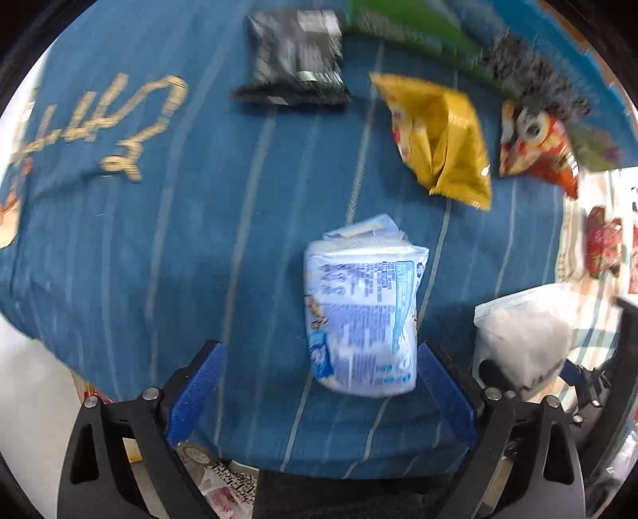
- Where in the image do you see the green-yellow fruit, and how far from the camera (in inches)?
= Green-yellow fruit not visible.
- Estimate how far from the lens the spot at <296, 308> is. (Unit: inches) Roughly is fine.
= 5
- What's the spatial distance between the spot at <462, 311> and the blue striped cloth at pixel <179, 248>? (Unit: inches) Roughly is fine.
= 7
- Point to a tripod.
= Not visible.
